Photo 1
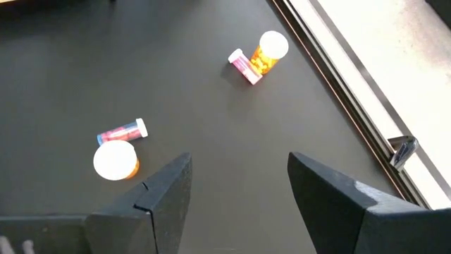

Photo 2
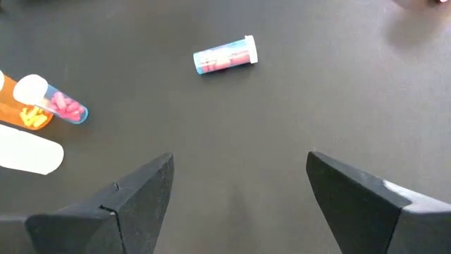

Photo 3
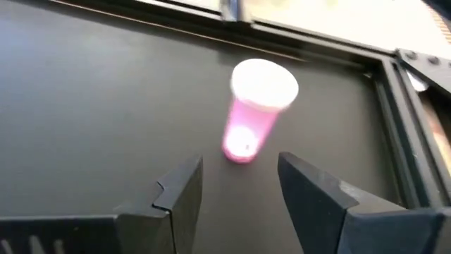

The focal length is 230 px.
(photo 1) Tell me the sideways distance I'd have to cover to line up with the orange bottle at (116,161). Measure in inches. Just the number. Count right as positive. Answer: -5.3
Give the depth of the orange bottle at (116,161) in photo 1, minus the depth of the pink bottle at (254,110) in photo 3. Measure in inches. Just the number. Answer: 6.5
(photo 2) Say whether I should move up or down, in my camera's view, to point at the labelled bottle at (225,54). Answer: up
